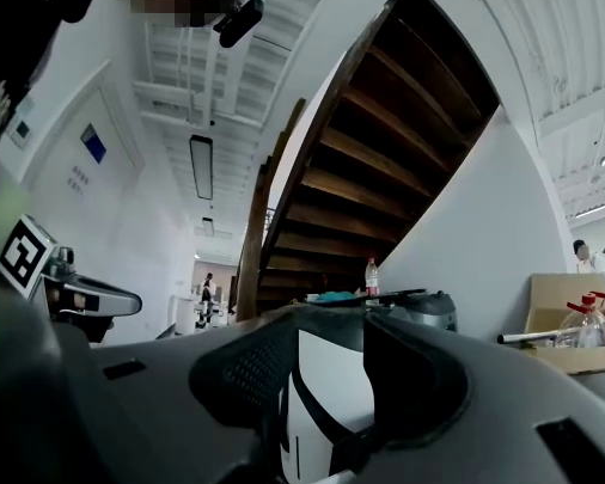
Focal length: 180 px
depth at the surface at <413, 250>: 4.9 ft
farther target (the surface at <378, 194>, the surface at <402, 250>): the surface at <402, 250>
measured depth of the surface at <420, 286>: 4.6 ft
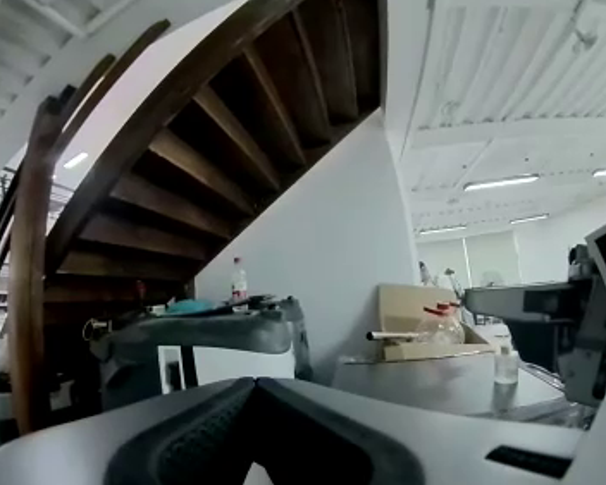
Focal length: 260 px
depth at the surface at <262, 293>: 6.4 ft
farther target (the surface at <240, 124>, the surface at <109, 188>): the surface at <240, 124>
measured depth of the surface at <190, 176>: 4.0 ft
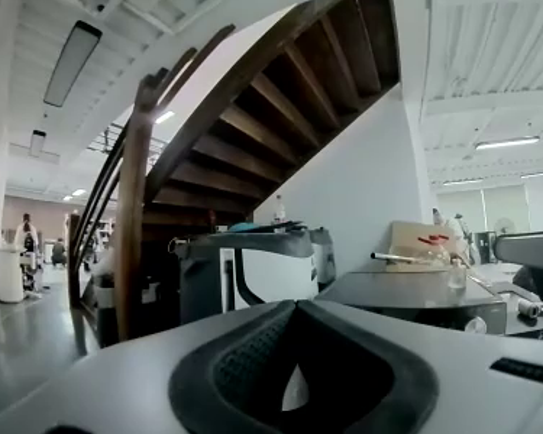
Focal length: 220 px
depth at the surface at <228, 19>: 3.4 ft
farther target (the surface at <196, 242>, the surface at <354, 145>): the surface at <354, 145>
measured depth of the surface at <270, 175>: 6.9 ft
